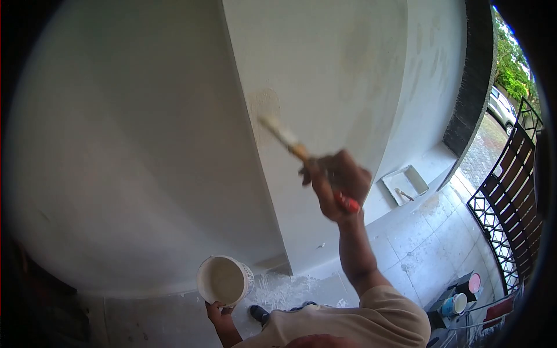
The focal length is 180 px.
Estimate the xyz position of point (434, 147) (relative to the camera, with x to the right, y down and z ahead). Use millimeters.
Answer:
(1768, -288, 1378)

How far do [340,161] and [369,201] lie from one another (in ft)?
4.00

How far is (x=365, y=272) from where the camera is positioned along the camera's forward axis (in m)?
0.29

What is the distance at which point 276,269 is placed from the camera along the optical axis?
149.6cm

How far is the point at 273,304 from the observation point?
1242 millimetres

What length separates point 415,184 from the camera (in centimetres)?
115.2

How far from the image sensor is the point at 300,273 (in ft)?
4.65

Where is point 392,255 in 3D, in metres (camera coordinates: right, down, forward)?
(1.157, 0.809, 1.349)

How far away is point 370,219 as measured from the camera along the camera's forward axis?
113.1 centimetres

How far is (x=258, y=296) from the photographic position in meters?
1.31

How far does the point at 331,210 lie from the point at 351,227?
2.79 inches

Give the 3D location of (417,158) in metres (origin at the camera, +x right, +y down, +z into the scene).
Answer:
(1.373, -0.151, 1.329)

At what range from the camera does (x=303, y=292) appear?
1.29m

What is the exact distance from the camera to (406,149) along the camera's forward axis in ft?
3.97

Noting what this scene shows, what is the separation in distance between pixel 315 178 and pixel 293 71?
0.600ft
